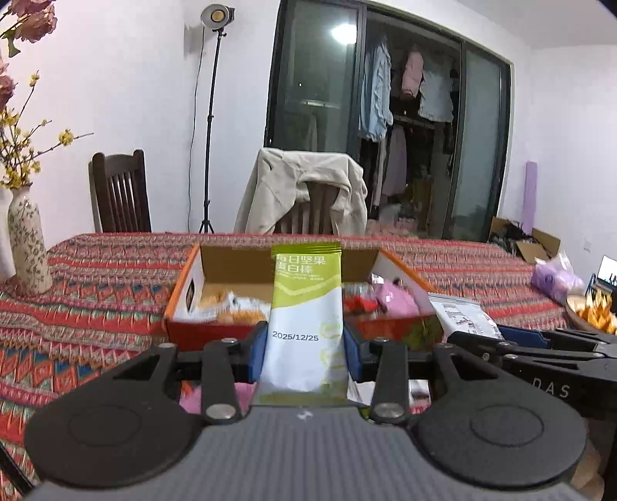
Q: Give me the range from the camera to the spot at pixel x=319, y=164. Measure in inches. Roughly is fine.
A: About 50 in.
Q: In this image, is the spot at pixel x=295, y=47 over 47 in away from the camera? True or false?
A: True.
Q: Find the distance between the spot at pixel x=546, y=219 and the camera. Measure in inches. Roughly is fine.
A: Approximately 87 in.
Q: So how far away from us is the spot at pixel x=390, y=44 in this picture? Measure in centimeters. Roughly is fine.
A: Its depth is about 225 cm.
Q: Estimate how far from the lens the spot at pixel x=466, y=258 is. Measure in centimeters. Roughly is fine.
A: Close to 74 cm.
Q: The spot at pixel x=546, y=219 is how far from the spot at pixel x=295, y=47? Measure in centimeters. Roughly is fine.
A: I get 286 cm.
